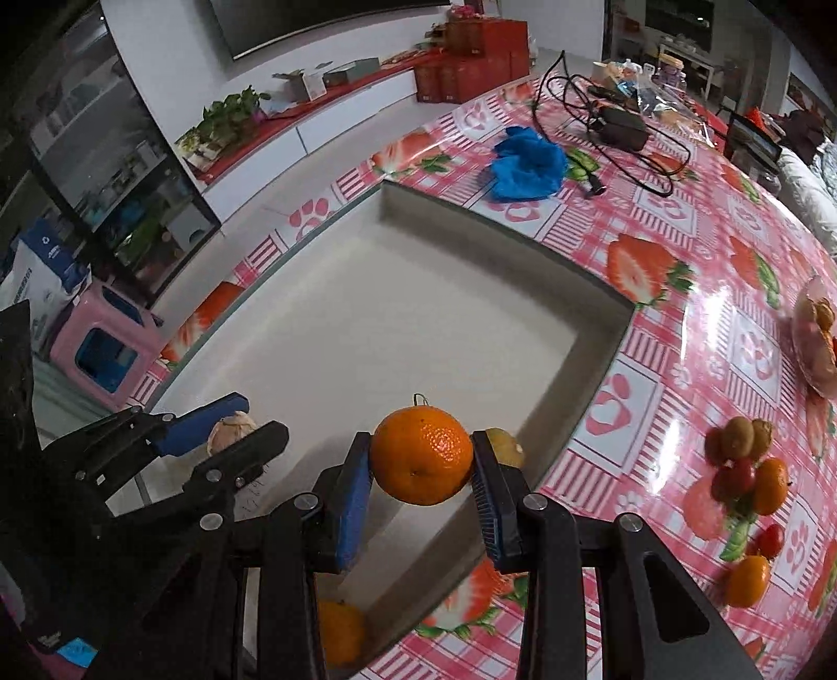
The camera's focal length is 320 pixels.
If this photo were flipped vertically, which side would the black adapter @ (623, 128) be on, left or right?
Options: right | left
right

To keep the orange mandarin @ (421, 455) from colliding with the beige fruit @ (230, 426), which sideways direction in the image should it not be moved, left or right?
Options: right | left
left

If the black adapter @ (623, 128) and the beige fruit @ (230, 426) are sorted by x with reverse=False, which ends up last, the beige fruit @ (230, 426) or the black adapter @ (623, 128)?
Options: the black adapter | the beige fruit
the black adapter

